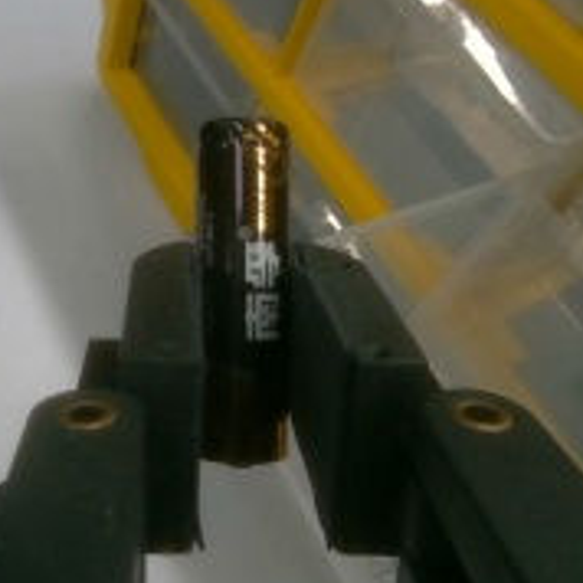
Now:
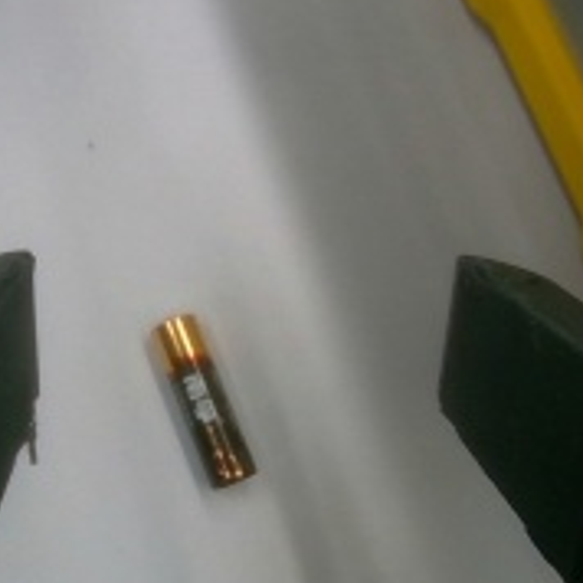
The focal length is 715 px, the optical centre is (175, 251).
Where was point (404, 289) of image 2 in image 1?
hidden
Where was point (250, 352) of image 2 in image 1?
hidden
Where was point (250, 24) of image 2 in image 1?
[57, 279]
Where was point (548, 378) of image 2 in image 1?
on the gripper
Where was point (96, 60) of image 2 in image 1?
out of view
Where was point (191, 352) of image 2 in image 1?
hidden
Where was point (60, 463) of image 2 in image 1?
out of view
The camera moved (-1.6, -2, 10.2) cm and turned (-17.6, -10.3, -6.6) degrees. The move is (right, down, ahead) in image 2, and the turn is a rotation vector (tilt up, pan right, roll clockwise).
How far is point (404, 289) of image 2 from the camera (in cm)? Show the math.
In image 1: hidden, so can't triangulate
Depth ~ 22.7 cm
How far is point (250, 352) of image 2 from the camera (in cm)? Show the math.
In image 1: hidden, so can't triangulate
Depth ~ 21.5 cm
